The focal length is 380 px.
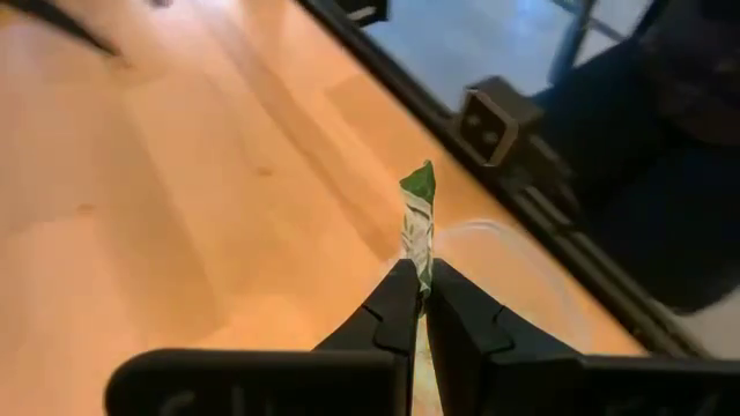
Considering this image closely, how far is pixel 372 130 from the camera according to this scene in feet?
0.979

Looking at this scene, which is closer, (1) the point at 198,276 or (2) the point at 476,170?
(1) the point at 198,276

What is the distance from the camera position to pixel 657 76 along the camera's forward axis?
57.2cm

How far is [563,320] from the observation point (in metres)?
0.223

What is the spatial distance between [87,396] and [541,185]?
0.967ft

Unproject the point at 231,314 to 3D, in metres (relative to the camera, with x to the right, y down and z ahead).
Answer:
(-0.083, 0.060, 0.219)

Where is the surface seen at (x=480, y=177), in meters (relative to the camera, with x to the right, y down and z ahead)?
(0.078, -0.025, 0.273)

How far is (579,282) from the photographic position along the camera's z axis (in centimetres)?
24.0

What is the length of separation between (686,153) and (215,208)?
66.9cm

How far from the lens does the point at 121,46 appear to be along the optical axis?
0.344 m

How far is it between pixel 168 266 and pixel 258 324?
71 mm

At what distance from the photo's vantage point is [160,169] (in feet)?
0.893

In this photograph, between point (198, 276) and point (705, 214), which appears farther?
point (705, 214)

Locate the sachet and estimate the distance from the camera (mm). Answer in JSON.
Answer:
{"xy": [421, 268], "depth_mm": 98}

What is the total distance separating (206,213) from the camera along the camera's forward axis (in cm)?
25.4

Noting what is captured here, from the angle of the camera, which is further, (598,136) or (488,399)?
(598,136)

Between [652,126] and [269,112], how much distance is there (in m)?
0.606

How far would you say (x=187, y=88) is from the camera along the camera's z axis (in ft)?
1.041
